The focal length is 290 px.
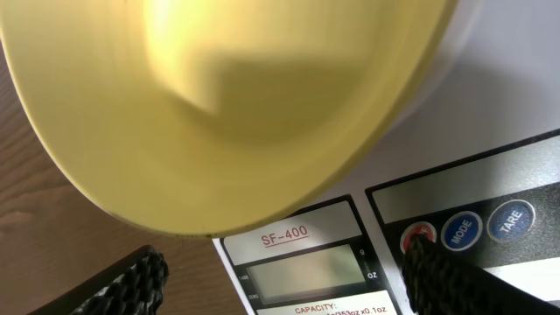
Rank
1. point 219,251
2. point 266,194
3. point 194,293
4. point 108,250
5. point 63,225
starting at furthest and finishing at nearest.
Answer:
point 63,225 → point 108,250 → point 194,293 → point 219,251 → point 266,194

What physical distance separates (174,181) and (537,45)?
11.4 centimetres

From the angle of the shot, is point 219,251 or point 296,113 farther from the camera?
point 219,251

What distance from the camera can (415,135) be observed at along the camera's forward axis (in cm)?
9.8

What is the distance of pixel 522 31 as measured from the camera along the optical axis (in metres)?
0.082

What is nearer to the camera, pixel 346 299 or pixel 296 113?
pixel 296 113

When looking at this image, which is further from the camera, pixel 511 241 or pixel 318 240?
pixel 318 240

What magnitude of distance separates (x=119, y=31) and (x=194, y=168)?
0.059 meters

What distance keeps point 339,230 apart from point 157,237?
12.7 cm

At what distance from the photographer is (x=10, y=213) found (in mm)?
260

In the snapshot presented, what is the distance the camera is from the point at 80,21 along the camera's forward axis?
93 millimetres

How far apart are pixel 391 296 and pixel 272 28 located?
111 mm

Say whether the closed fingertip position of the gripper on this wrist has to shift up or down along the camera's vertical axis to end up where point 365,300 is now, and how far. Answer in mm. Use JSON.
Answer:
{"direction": "down", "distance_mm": 25}

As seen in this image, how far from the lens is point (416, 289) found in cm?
8.3

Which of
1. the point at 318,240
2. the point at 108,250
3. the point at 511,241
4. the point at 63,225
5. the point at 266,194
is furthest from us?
the point at 63,225

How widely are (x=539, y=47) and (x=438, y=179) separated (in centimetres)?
4.7

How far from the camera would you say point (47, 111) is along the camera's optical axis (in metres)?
0.084

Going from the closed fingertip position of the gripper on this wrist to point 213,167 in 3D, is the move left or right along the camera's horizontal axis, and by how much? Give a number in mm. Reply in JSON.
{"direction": "left", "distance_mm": 22}

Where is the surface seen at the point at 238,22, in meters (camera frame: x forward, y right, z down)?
(0.103, -0.016, -0.050)

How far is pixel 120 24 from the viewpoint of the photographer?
0.103 meters

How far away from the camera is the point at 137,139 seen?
0.096 m

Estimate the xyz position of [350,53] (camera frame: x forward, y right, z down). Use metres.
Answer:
(0.088, 0.021, -0.032)

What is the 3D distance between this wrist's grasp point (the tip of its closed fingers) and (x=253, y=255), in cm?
4.0

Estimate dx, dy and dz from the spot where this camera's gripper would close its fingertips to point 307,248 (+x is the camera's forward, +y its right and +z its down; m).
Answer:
(0.025, 0.012, 0.004)

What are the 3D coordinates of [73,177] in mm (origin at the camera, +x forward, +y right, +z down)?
(78, -58, 5)

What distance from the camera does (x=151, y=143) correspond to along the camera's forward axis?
0.097m

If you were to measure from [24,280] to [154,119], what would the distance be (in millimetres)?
279
